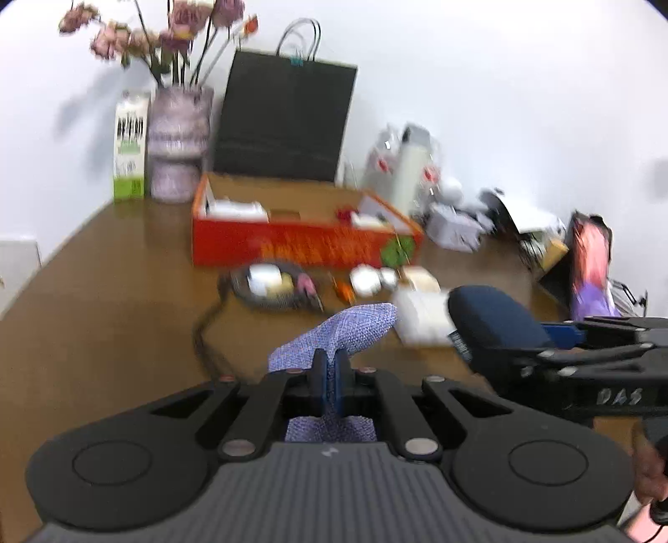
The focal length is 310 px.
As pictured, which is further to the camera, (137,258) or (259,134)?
(259,134)

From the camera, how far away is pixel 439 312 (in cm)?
32.7

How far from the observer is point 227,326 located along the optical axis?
295mm

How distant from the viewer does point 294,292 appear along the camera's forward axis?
1.132 ft

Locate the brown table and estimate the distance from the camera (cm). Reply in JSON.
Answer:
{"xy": [104, 301], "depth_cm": 27.7}

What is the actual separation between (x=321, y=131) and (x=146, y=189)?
1.289 ft

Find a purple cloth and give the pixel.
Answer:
[346,329]

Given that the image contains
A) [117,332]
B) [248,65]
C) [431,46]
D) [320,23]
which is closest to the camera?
[117,332]

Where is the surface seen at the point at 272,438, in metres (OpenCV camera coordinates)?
(-0.014, 0.038, 0.067)

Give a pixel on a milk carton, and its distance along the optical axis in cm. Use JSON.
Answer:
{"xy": [130, 156], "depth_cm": 50.3}

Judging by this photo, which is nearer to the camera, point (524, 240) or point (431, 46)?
point (431, 46)

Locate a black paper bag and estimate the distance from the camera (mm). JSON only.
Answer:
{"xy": [288, 117], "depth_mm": 547}

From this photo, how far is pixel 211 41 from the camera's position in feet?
1.335

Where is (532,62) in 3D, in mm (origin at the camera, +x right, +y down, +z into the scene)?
(620, -670, 638)

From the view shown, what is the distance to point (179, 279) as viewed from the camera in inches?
13.61

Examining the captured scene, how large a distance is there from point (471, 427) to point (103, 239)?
0.514 metres

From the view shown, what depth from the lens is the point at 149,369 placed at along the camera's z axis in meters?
0.223

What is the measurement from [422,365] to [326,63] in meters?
0.559

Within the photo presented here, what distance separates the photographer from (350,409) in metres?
0.096

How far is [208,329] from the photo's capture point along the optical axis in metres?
0.284

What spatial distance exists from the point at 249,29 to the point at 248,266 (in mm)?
378

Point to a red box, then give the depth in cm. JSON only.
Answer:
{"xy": [304, 247], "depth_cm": 39.5}
